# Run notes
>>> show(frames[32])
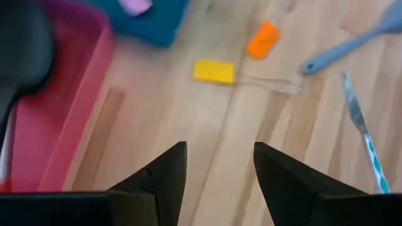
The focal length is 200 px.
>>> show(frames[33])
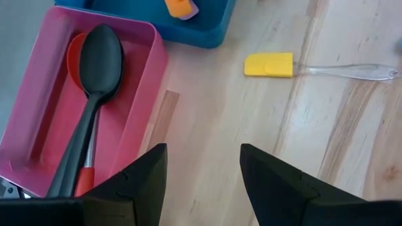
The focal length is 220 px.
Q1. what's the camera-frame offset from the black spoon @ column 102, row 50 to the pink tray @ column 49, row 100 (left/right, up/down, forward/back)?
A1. left 10.4 cm; down 6.9 cm; forward 4.7 cm

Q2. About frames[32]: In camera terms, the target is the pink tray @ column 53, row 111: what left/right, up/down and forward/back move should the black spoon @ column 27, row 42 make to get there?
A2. right 0.5 cm; down 7.7 cm; forward 3.3 cm

